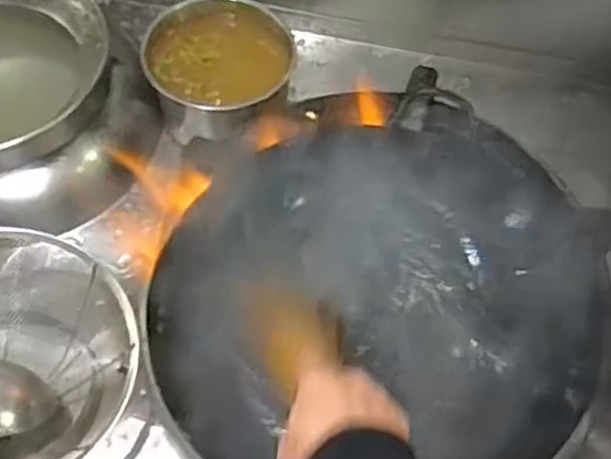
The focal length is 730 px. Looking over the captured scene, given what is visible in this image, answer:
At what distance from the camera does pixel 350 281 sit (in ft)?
2.66

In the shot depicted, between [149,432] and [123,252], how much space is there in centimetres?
22.2

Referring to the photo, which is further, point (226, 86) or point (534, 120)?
point (534, 120)

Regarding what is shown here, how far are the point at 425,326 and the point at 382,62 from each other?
46.8 cm

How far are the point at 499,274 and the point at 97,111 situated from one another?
0.53 metres

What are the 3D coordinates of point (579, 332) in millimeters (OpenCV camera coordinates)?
(264, 99, 685)

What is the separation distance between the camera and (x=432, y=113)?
2.706 feet

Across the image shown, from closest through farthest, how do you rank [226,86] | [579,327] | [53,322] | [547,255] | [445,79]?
[579,327] < [547,255] < [53,322] < [226,86] < [445,79]

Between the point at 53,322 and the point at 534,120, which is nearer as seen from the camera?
the point at 53,322

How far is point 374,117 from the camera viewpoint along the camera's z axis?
850 mm

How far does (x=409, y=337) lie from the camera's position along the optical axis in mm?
789

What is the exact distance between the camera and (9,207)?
93.4 centimetres

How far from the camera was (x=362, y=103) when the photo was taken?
0.85 metres

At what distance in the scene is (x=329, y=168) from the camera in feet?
2.66

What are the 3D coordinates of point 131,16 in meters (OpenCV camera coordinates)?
(-0.258, -0.317, 1.126)

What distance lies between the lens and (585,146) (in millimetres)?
1000

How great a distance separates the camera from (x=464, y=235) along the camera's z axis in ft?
2.59

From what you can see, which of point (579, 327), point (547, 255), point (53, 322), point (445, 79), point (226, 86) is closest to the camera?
point (579, 327)

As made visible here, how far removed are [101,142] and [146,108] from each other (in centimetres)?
8.9

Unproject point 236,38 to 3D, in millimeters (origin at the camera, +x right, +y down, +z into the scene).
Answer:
(-89, -246, 966)

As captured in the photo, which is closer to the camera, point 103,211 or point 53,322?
point 53,322

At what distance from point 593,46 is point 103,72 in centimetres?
76.1

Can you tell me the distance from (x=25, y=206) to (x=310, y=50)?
0.45 meters
